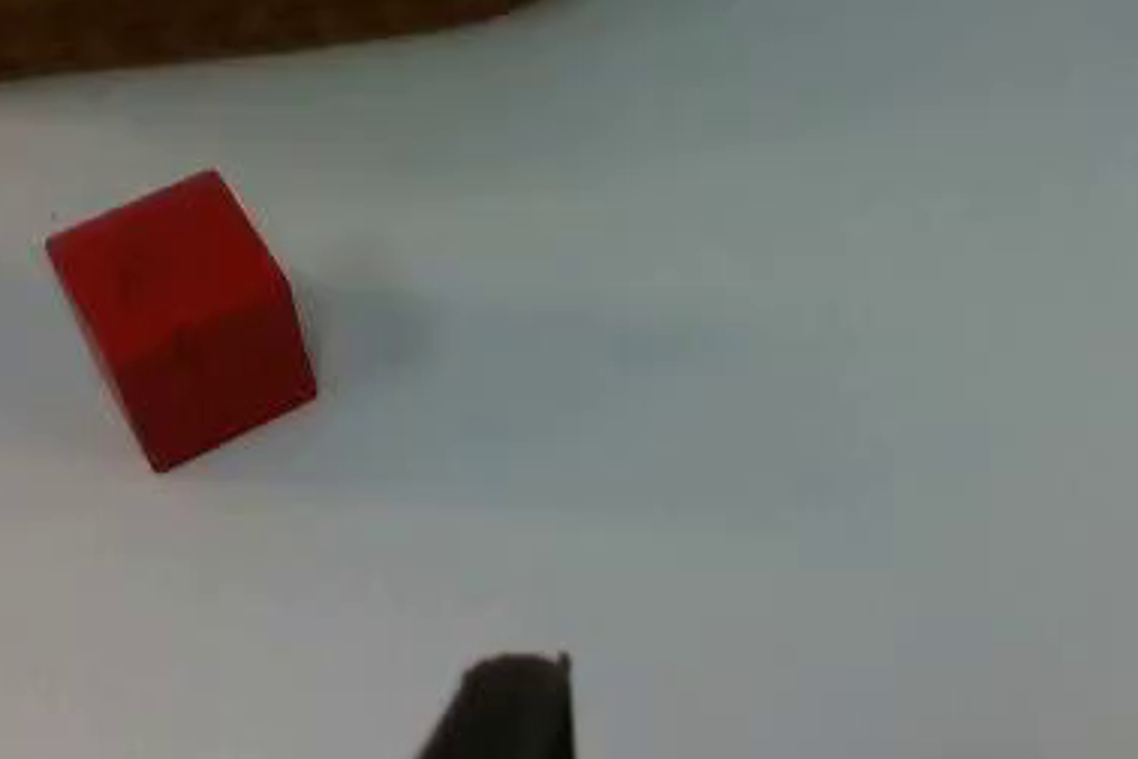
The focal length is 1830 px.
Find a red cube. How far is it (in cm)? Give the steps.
Pixel: (176, 284)
Edges: (137, 202), (244, 428)
Size in the image = sqrt((244 - 137)^2 + (428 - 202)^2) = 250 px
Physical size ≈ 6.7 cm
Depth = focal length * physical size / size in the image = 1830 * 6.7 / 250 = 49.0 cm
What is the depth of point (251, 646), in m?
0.455
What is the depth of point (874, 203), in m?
0.545
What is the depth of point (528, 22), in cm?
60.5
